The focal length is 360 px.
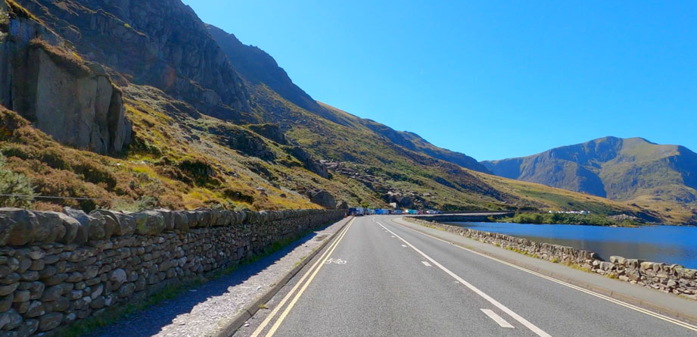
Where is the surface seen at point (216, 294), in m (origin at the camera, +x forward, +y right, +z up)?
(8.60, -3.10, -2.95)

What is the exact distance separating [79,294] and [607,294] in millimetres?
12467

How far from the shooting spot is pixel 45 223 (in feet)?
16.2

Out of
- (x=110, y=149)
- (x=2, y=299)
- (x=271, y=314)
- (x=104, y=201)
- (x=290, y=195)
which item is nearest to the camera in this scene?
(x=2, y=299)

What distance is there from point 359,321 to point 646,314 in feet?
22.2

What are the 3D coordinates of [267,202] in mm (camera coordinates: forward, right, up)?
(27536, -6108, -2561)

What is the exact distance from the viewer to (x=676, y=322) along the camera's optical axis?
25.3 ft

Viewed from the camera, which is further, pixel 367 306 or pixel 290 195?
pixel 290 195

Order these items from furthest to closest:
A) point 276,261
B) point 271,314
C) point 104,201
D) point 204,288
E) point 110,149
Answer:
point 110,149 → point 276,261 → point 104,201 → point 204,288 → point 271,314

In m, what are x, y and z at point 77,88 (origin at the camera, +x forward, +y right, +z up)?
(20.69, -15.30, 4.49)

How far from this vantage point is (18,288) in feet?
14.8

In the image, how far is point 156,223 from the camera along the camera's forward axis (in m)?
7.60

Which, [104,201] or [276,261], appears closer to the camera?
[104,201]

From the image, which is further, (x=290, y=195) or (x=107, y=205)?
(x=290, y=195)

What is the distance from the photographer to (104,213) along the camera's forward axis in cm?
635

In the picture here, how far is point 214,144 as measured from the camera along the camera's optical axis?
67598 millimetres

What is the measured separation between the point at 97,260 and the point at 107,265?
341 millimetres

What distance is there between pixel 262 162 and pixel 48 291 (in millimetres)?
67945

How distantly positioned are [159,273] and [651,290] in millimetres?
13399

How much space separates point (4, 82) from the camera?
17775 mm

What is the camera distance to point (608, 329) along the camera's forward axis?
22.3 ft

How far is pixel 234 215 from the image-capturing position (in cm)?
1238

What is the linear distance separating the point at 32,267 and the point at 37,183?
7.05 m
